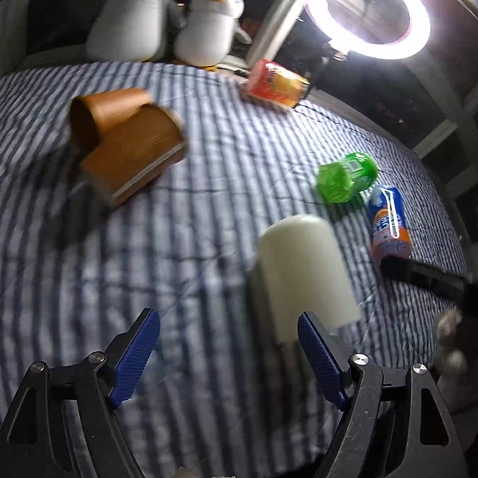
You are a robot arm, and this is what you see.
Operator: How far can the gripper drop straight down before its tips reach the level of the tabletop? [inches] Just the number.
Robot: 2.3
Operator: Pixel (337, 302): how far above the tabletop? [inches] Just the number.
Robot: 2.8
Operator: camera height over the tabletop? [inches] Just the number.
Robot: 7.3
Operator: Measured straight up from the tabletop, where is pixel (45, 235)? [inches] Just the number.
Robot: 0.0
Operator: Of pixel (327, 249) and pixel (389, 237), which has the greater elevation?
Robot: pixel (327, 249)
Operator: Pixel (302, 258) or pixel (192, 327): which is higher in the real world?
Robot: pixel (302, 258)
